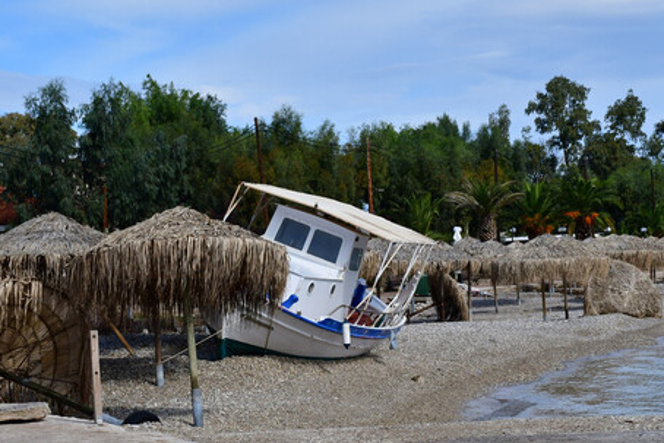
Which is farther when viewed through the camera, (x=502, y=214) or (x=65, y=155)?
(x=502, y=214)

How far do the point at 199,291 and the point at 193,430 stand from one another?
2.34m

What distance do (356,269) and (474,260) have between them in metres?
13.9

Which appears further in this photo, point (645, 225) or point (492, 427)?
point (645, 225)

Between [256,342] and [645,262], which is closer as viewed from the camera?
[256,342]

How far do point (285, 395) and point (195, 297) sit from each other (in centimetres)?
380

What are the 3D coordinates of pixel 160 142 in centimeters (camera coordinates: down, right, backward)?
(-407, -886, -5197)

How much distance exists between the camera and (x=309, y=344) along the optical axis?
20883mm

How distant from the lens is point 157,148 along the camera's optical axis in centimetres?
5105

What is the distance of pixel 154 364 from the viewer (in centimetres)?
1911

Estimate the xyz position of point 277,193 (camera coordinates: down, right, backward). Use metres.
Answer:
(-0.59, -1.16, -21.34)

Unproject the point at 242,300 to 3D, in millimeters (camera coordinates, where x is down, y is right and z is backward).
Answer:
(1212, -1381, -15458)

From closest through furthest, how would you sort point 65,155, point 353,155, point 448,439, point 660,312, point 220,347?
point 448,439, point 220,347, point 660,312, point 65,155, point 353,155

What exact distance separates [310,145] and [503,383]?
35.5 m

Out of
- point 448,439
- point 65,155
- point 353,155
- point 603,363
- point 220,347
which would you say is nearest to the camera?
point 448,439

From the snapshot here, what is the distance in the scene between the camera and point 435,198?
61486 millimetres

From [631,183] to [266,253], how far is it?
2541 inches

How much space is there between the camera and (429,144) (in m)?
76.8

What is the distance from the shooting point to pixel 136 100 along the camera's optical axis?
72955 millimetres

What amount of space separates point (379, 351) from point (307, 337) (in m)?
4.12

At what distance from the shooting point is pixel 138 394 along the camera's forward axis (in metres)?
17.1

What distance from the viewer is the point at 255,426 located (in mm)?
15010

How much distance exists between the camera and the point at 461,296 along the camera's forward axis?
3485 centimetres
